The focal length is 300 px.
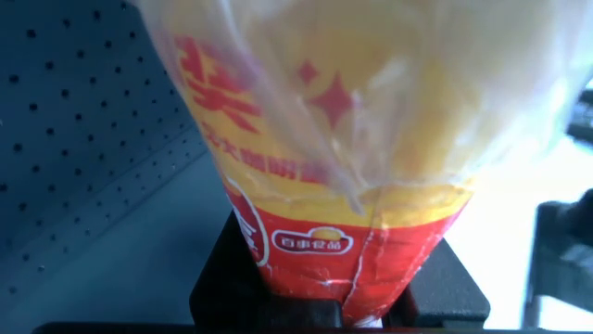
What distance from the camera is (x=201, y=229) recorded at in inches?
14.56

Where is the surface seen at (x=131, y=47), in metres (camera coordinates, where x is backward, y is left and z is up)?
(-0.273, 0.150, 0.113)

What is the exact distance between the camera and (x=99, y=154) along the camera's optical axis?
302 mm

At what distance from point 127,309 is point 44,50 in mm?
251

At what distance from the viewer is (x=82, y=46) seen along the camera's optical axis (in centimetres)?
24.2

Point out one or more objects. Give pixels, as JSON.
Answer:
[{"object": "loose clear wrap", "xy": [389, 83]}]

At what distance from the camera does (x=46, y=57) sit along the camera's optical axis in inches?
8.96

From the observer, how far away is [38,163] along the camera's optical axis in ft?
0.848

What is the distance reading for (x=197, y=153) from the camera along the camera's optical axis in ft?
1.402

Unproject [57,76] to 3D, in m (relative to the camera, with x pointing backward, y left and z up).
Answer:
(-0.239, 0.190, 0.076)

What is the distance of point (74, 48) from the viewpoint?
23.9cm

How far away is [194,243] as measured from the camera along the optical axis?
358 mm
